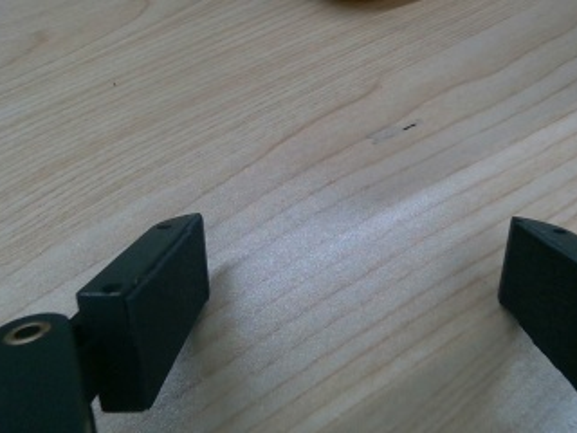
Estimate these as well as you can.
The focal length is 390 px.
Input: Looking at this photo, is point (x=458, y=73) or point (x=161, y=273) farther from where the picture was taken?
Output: point (x=458, y=73)
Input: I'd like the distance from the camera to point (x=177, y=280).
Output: 0.078 m
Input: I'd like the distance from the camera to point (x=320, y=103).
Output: 0.134 m
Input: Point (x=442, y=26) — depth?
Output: 0.150 m
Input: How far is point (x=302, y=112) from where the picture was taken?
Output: 0.132 m
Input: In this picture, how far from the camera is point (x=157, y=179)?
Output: 0.123 m
